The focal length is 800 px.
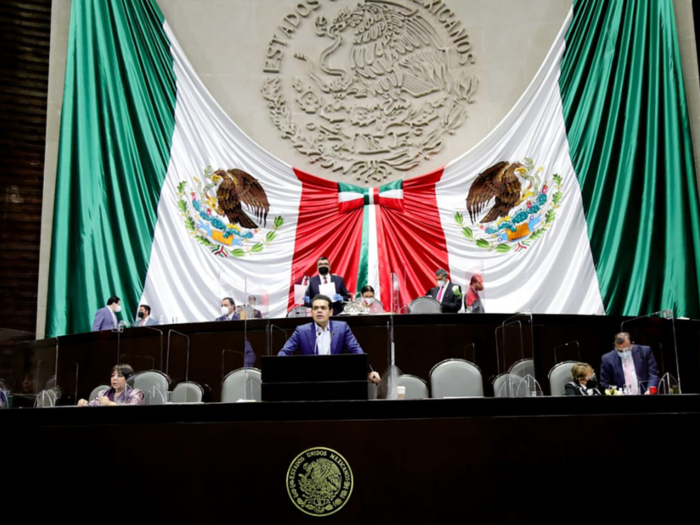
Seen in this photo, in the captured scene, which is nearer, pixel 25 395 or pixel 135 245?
pixel 25 395

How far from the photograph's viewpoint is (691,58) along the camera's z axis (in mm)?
10822

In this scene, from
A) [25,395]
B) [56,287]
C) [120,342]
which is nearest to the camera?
[25,395]

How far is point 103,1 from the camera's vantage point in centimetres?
1058

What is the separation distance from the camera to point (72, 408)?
4000 mm

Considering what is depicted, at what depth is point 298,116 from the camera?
11.1 metres

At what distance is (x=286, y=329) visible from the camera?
7.71 meters

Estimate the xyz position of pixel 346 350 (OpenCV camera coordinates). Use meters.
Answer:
(-0.03, 0.65, 5.89)

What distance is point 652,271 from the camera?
987 cm

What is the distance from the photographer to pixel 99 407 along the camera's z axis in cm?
401

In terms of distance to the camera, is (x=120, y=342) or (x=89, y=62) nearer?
(x=120, y=342)

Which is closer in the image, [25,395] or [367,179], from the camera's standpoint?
[25,395]

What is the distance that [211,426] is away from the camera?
394 cm

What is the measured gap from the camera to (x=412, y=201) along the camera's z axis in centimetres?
1075

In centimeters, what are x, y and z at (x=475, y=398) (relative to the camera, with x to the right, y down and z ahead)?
(62, 68, 398)

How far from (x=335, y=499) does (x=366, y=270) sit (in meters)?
6.79

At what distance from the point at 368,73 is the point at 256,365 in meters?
5.14

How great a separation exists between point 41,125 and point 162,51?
1884mm

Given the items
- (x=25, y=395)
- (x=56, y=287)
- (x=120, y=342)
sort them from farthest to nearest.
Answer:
(x=56, y=287) → (x=120, y=342) → (x=25, y=395)

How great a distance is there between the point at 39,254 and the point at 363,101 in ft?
15.7

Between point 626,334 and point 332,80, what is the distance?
5983 millimetres

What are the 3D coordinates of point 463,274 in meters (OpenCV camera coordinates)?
(1.49, 0.16, 10.43)

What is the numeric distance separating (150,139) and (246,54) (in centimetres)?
191
